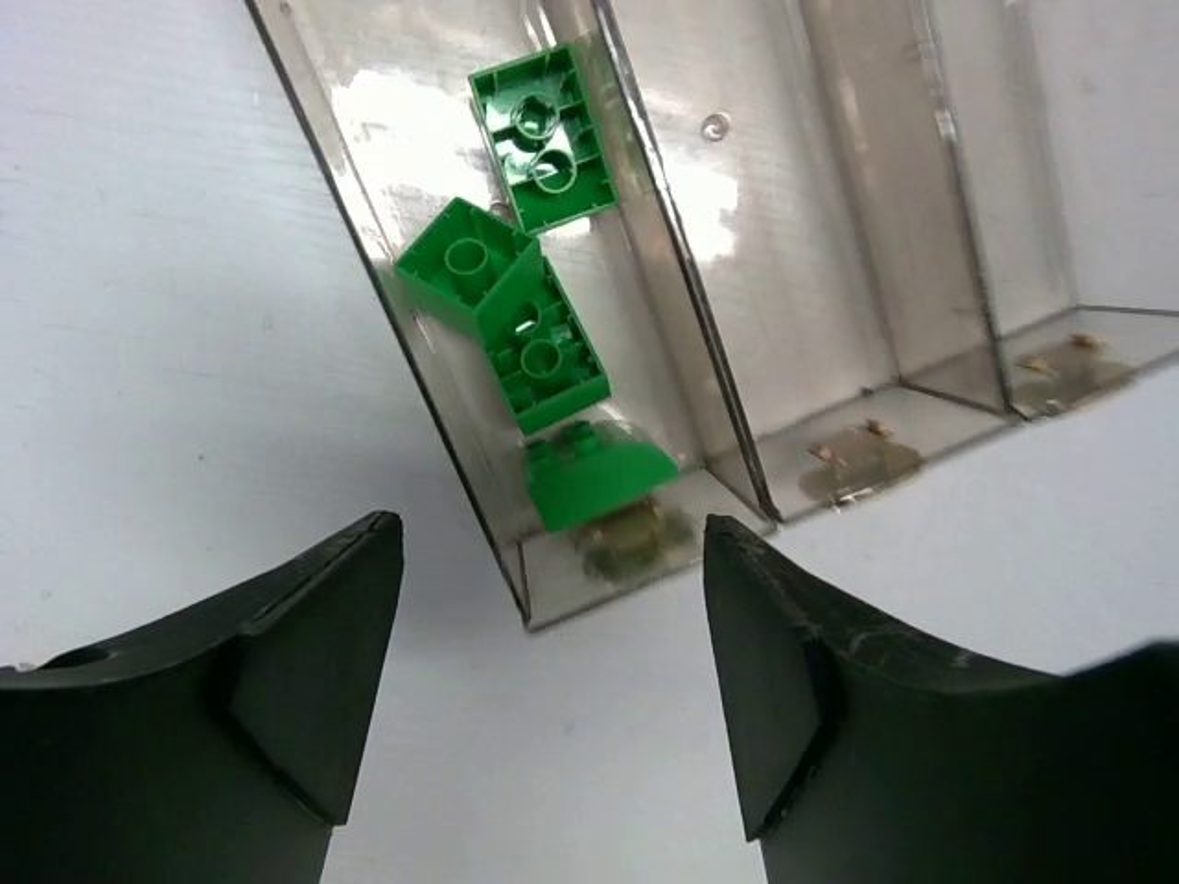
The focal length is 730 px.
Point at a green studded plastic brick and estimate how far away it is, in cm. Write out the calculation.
Pixel: (529, 100)
Edges: (517, 61), (569, 219)
Apparent size = √((569 - 517)² + (219 - 61)²) = 166 px
Real size ≈ 4.6 cm
Depth = focal length · real size / apparent size = 730 · 4.6 / 166 = 20.2 cm
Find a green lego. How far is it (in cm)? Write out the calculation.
Pixel: (595, 468)
Edges: (531, 495), (649, 442)
Apparent size = √((649 - 531)² + (495 - 442)²) = 129 px
Real size ≈ 4.1 cm
Depth = focal length · real size / apparent size = 730 · 4.1 / 129 = 23.2 cm
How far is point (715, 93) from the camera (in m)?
0.240
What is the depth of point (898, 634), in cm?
8.5
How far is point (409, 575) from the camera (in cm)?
26.8
